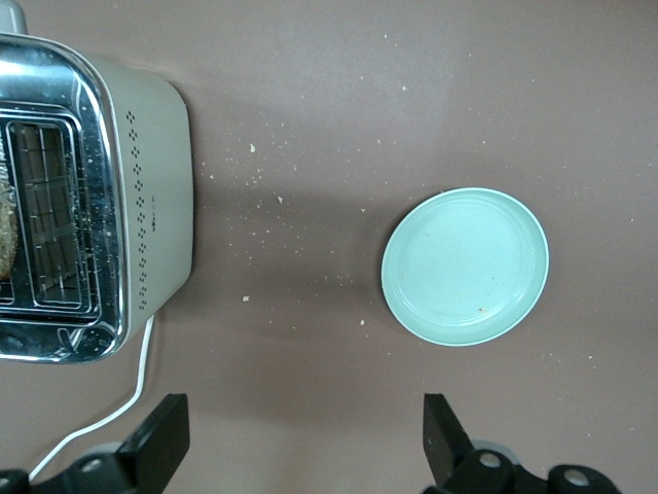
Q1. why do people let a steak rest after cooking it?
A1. resting helps the meat hold on to its juices when you cut it.

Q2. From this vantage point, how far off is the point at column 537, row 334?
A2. Approximately 52.5cm

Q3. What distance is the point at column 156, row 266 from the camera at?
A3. Approximately 37.1cm

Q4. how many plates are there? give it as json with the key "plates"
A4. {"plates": 1}

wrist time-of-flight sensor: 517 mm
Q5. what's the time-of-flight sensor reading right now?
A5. the wrist time-of-flight sensor reads 517 mm.

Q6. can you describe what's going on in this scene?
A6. a cream and chrome toaster sits at the left with some bread in one slot, and its white cord trails down towards the bottom. a light teal plate is on the right, and crumbs are scattered over the grayish-brown surface. two black gripper fingers poke in from the bottom edge.

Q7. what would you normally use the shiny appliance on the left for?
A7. toasting bread

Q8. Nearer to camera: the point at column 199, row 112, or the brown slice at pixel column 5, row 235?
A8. The brown slice at pixel column 5, row 235

